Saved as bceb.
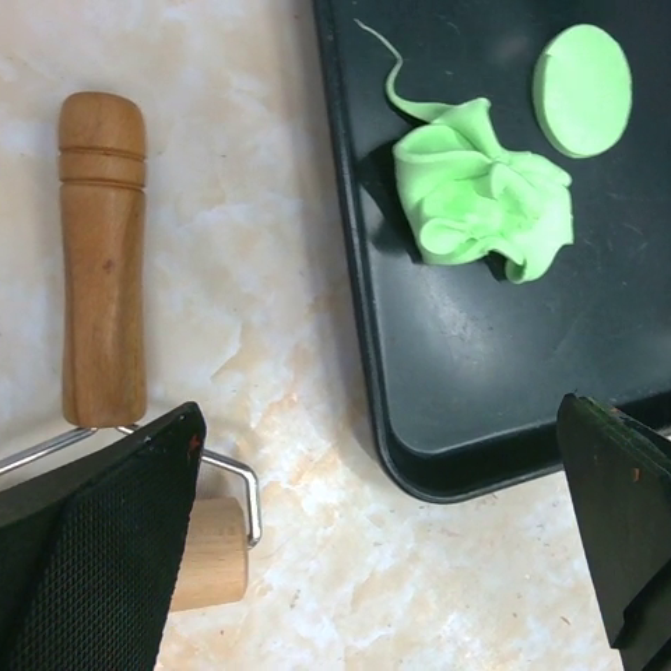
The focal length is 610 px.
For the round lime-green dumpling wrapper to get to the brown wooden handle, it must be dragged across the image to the left.
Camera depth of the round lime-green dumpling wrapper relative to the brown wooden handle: farther.
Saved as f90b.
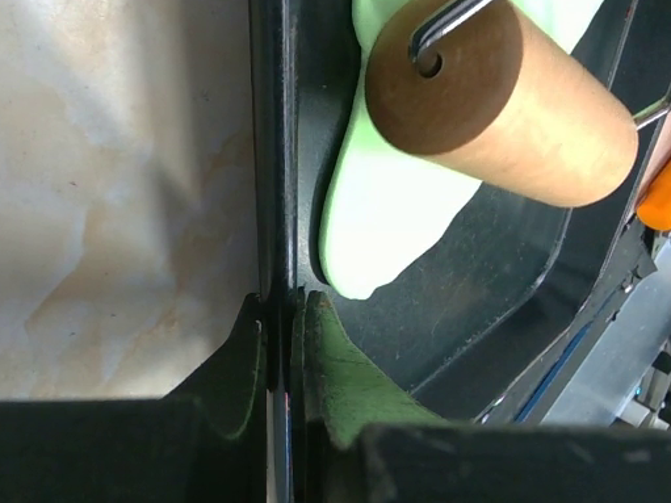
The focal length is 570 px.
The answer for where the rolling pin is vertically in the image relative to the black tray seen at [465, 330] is up.
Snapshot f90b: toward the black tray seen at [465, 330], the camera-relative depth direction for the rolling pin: farther
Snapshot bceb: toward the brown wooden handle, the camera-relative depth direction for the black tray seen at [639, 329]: closer
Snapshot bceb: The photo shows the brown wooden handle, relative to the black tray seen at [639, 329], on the left.
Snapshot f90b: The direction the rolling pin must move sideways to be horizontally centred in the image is left.
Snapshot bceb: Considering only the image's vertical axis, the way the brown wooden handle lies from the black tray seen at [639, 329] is up.
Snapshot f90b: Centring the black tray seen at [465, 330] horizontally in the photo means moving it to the left.
